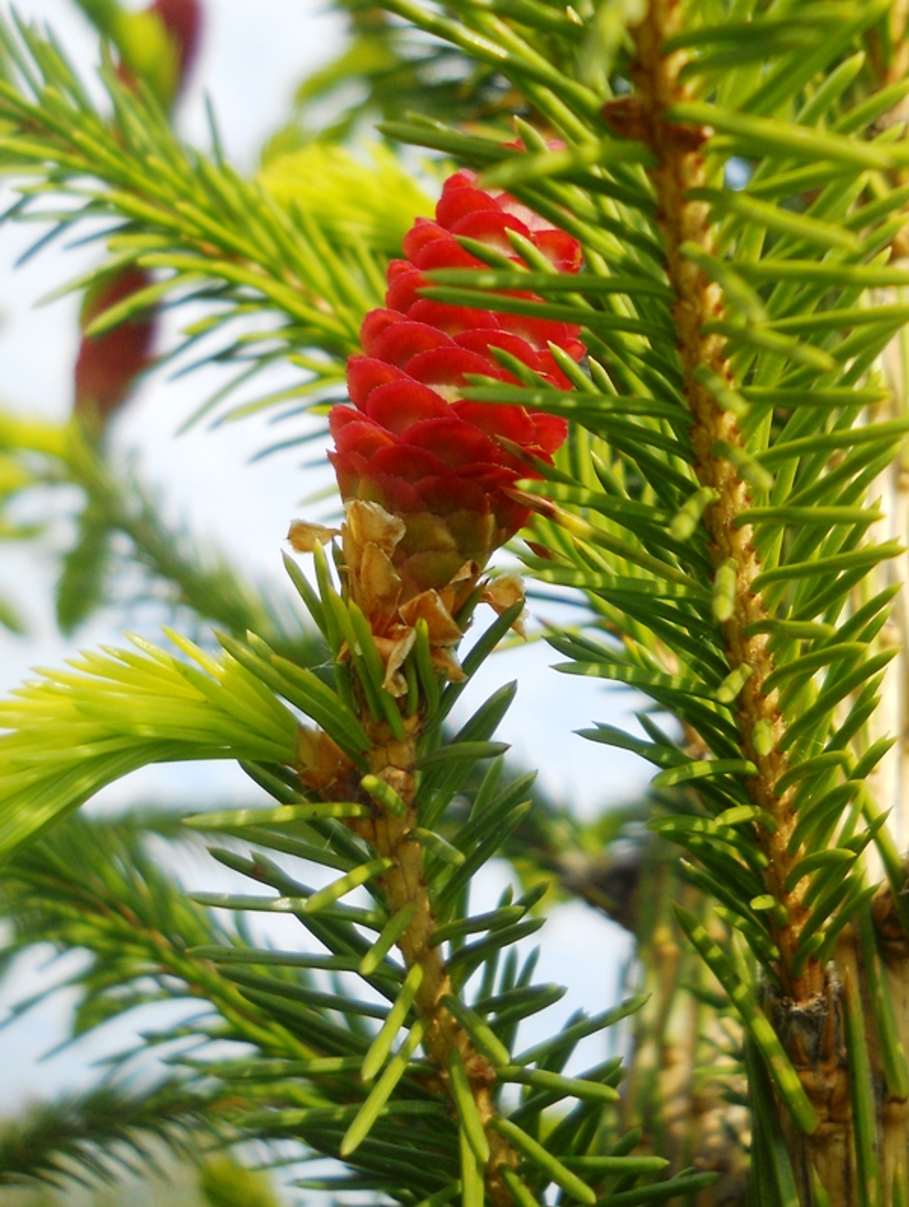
What depth does the camera see the spruce cone @ (429,408) at in centimeters? Number only.
15.1
Please tell me the depth of the spot at pixel (491,421) as seen from the camera. [centimeters] Number only.
15.2
What is the distance between the camera and the spot at pixel (894,959) in centimeters? Number only.
15.7
Can you tell how far the brown branch stem @ (420,935) is from the camera in centimeters? Number only.
15.7
I want to know how far the spot at pixel (764,835) is from the camera. [centimeters] Number only.
15.3
What depth would a depth sensor at the camera report for the spot at pixel (135,726) in centimeters? Number only.
14.6
